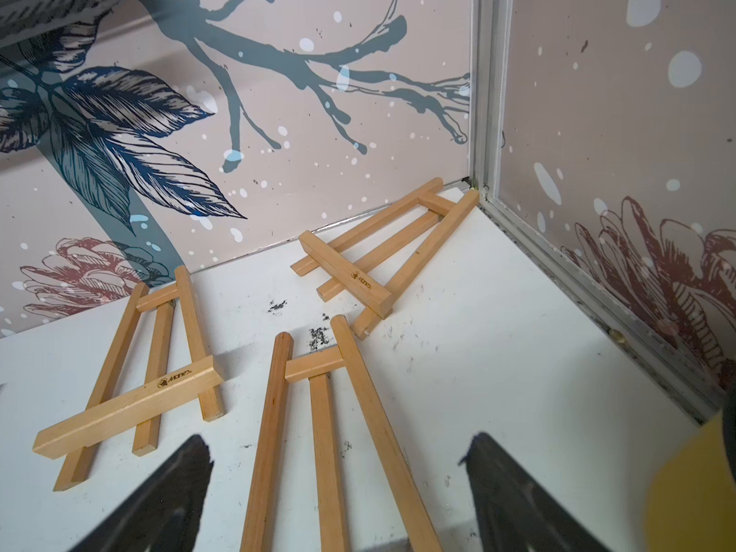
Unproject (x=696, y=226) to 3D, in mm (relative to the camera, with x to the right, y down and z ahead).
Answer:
(269, -39, 283)

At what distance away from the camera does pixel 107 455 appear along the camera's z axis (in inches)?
12.43

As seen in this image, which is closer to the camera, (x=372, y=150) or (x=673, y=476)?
(x=673, y=476)

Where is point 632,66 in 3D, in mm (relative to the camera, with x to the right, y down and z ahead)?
(224, -167, 286)

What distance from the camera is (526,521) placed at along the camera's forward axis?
0.233ft

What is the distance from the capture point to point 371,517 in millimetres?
249

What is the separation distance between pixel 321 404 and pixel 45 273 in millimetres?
570

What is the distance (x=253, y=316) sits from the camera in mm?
426

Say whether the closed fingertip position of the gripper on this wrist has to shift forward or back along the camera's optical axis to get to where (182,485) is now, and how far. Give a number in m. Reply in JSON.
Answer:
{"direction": "back", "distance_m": 0.019}

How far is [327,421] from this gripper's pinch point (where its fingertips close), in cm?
21.4

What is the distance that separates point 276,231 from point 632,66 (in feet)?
1.619

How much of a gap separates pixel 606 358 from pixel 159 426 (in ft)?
1.513

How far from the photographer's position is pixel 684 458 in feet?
0.712

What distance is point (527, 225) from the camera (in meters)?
0.525

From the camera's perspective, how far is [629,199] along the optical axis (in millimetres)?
333

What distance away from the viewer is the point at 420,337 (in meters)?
0.358

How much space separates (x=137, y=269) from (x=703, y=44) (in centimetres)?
73.5

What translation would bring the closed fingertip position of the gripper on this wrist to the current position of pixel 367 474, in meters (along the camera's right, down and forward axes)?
(0.007, 0.110, 0.174)

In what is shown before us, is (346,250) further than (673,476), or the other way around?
(346,250)

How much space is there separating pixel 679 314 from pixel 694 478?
18.8 cm

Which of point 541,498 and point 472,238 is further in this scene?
point 472,238

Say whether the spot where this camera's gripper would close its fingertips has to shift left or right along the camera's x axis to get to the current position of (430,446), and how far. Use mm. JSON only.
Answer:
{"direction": "right", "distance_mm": 62}

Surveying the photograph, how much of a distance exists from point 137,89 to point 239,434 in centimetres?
44.2

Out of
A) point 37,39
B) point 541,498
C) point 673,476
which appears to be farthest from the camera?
point 37,39

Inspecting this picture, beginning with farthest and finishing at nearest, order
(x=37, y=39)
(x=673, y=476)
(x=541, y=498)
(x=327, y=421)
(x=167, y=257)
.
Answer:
(x=167, y=257)
(x=37, y=39)
(x=327, y=421)
(x=673, y=476)
(x=541, y=498)

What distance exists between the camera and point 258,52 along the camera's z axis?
408mm

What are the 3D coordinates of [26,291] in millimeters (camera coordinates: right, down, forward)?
(-618, 27, 500)
